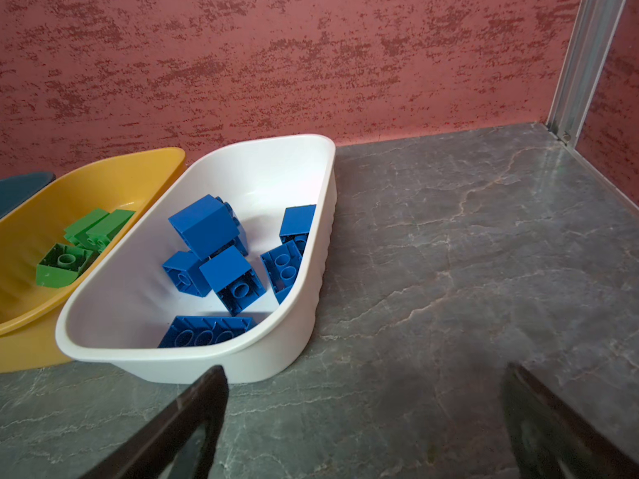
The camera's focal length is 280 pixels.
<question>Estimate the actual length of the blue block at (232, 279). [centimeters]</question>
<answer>roughly 4.8 centimeters</answer>
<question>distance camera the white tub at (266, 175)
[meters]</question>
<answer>roughly 0.352 meters</answer>
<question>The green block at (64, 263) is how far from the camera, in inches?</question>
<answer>roughly 11.3 inches</answer>
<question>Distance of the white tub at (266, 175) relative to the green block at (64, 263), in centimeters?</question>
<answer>roughly 22.0 centimeters</answer>
